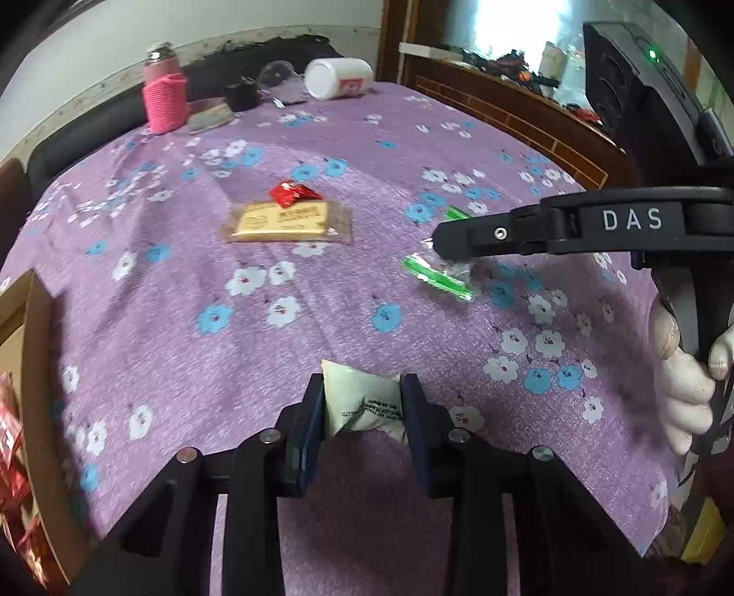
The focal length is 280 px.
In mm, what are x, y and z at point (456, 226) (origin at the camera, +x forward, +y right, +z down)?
(127, 45, -40)

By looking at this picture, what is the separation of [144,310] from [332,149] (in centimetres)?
25.2

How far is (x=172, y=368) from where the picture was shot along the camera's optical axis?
127 mm

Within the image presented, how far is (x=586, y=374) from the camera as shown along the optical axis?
14.5 cm

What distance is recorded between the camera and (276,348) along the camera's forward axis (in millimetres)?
142

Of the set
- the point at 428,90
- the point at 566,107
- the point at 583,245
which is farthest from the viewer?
the point at 428,90

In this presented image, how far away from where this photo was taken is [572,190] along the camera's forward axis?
298mm

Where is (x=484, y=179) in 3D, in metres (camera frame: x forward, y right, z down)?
(0.275, 0.136, -0.146)

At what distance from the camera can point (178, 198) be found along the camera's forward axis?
20.9 cm

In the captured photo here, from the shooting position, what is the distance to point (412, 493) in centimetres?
10.5

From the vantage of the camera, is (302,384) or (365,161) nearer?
(302,384)

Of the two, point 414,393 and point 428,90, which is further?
point 428,90

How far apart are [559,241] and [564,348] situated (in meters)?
0.123

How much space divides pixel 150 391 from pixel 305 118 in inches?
15.79

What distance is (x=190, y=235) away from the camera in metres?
0.185

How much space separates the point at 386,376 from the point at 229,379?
80 millimetres

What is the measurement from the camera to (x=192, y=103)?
387mm
